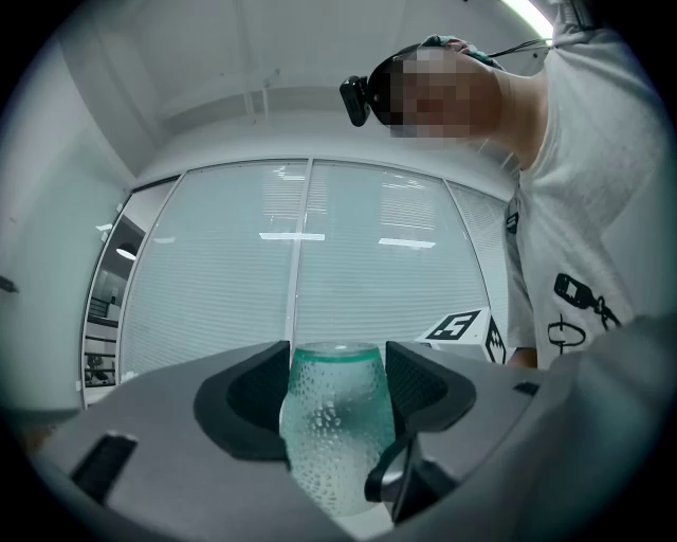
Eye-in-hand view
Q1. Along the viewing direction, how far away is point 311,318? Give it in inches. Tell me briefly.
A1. It's roughly 25.2 inches from the lens.

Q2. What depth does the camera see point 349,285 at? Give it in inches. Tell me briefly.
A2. The camera is 27.9 inches from point 349,285.

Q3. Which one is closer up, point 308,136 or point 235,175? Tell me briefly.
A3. Point 235,175 is closer to the camera.

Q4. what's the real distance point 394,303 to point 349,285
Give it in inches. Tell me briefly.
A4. They're about 8.7 inches apart.

